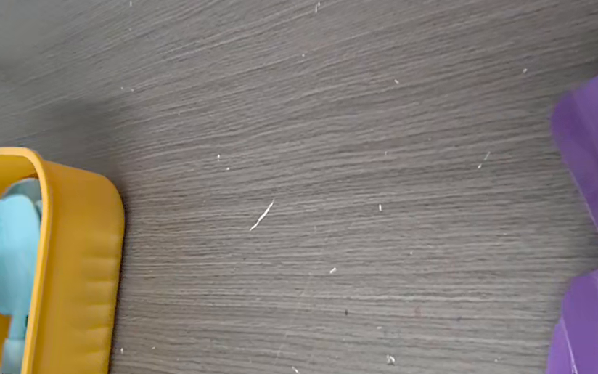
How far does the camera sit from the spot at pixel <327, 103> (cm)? About 28.2 cm
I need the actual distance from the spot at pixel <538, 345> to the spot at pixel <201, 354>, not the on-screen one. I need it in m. About 0.210 m
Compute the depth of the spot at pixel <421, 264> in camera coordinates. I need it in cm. About 23.2 cm
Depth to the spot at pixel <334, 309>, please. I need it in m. About 0.262 m
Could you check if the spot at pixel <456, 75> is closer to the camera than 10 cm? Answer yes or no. No
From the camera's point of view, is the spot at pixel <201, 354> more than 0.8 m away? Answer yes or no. No
